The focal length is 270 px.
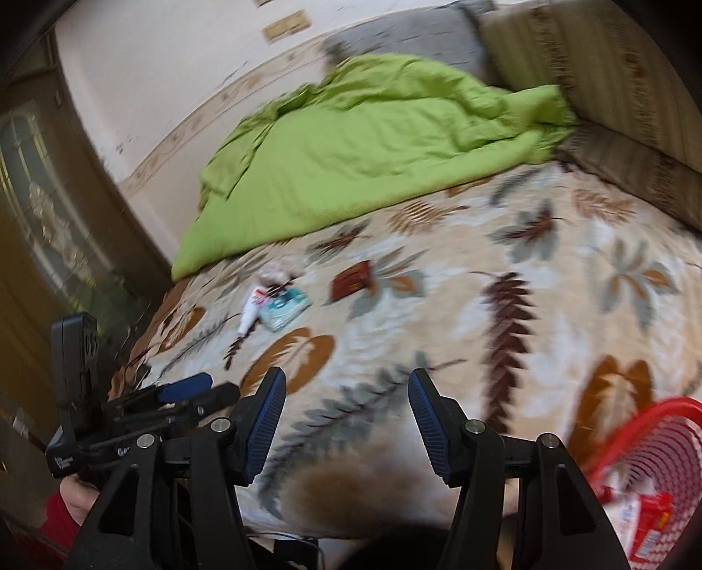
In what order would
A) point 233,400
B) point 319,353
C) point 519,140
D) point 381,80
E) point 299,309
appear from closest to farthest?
1. point 233,400
2. point 319,353
3. point 299,309
4. point 519,140
5. point 381,80

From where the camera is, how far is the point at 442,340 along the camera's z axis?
26.3 cm

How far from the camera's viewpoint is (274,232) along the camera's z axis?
657 mm

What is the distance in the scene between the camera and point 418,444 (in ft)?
0.652

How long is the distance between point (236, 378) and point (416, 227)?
1.281 ft

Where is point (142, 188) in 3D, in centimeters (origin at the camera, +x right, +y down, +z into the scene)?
(-101.2, -57.0, 96.5)

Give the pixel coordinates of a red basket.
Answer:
(650, 474)

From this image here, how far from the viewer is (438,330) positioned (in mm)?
276

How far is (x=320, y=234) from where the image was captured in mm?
622

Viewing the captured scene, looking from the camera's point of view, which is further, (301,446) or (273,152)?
(273,152)

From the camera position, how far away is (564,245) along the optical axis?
0.268m

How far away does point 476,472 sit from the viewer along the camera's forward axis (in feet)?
0.183

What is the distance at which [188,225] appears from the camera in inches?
43.98

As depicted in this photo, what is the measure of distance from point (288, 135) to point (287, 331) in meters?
0.600

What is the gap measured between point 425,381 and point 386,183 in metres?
0.563

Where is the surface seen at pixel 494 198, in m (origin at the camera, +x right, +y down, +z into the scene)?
(0.285, -0.202, 0.433)

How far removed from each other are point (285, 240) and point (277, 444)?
20.95 inches

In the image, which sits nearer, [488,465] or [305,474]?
[488,465]
